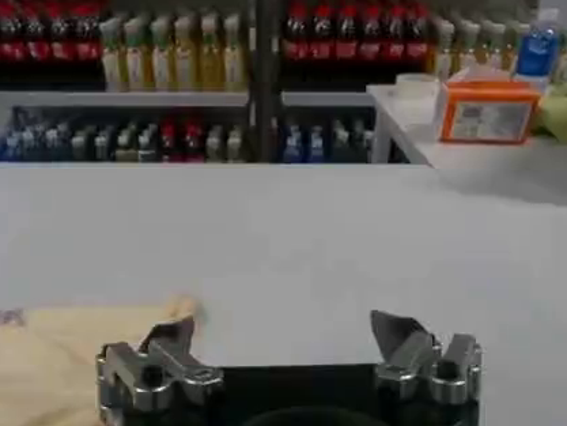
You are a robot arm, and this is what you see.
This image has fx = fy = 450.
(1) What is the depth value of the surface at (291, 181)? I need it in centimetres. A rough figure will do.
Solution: Roughly 63 centimetres.
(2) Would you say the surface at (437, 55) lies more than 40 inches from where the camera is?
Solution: Yep
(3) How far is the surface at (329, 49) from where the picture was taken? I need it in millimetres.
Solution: Close to 1344 millimetres.
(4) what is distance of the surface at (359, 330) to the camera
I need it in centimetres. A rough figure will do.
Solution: 37 centimetres from the camera.
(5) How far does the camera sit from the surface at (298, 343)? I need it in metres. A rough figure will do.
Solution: The depth is 0.35 metres.
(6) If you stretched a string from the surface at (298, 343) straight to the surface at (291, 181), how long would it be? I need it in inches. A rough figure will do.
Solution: The distance is about 12 inches.
